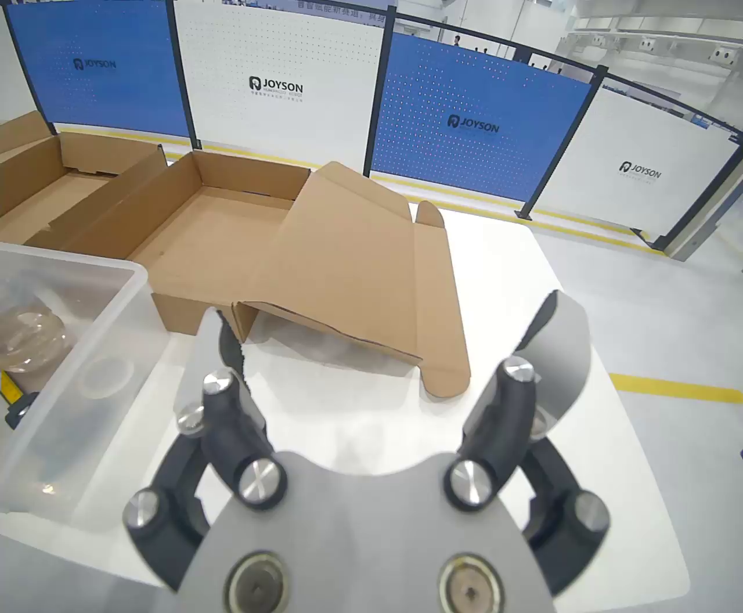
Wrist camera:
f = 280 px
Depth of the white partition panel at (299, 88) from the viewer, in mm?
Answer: 1974 mm.
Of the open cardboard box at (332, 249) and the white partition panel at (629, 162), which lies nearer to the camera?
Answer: The open cardboard box.
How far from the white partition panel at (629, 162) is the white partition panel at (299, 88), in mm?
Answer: 2571 mm.
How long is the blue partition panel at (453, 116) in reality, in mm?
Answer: 1374 mm.
